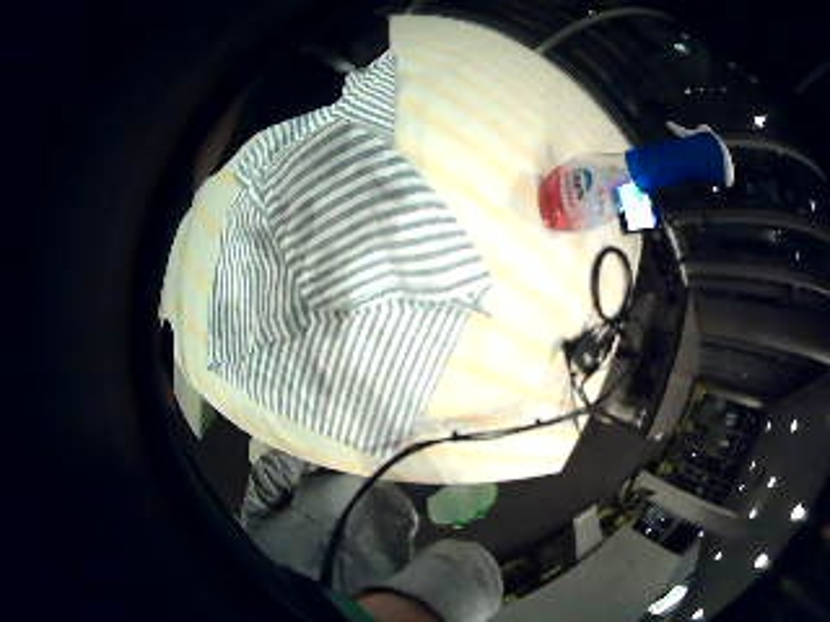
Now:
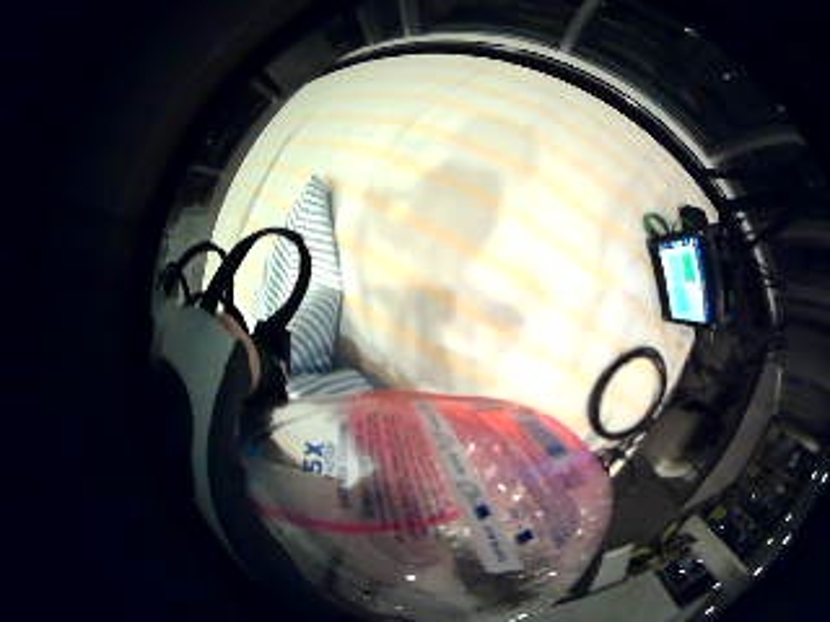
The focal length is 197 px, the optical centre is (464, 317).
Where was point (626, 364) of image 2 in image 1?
[603, 251]
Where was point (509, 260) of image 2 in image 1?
[533, 159]
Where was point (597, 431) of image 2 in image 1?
[597, 305]
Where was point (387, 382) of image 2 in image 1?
hidden
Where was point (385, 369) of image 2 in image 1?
hidden
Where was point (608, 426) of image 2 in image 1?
[601, 303]
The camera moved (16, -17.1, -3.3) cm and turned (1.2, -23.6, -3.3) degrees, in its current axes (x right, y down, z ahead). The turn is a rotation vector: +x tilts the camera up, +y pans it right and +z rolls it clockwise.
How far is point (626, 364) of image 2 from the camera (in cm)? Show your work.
Match in image 1: (603, 251)
Lens distortion: too large to triangulate
Estimated depth ≈ 21.8 cm
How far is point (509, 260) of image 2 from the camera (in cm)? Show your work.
Match in image 1: (533, 159)
Lens distortion: too large to triangulate
Estimated depth ≈ 21.2 cm
